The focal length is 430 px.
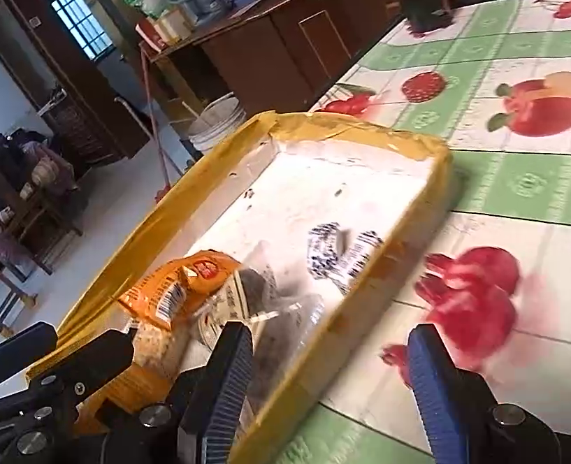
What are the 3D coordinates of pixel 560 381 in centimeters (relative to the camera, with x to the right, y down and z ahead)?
(11.3, 6.4, 14.5)

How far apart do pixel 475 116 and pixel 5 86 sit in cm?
509.8

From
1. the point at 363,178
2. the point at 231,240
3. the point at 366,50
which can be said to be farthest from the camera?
the point at 366,50

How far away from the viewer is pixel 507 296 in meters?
0.188

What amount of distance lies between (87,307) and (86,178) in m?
4.186

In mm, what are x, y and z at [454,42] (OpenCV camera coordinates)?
(177, -203, 402)

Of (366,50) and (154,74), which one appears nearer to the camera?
(366,50)

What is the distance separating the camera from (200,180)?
340 millimetres

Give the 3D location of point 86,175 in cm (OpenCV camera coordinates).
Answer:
(-203.8, -55.7, 403.3)

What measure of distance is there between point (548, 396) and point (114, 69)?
14.851 feet

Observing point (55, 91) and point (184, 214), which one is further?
point (55, 91)

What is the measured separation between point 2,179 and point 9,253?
0.558 meters

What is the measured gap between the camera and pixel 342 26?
1318 mm

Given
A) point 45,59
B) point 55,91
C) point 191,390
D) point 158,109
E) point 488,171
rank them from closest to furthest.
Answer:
point 191,390, point 488,171, point 158,109, point 45,59, point 55,91

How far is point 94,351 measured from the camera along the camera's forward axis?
161 mm

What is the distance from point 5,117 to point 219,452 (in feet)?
16.860

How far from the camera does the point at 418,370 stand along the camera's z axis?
106mm

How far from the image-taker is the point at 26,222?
9.101 feet

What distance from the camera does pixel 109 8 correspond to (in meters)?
1.865

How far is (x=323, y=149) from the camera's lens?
33.0 cm

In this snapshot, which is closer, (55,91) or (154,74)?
(154,74)

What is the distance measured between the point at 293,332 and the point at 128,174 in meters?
3.386

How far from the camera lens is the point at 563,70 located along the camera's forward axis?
0.277m
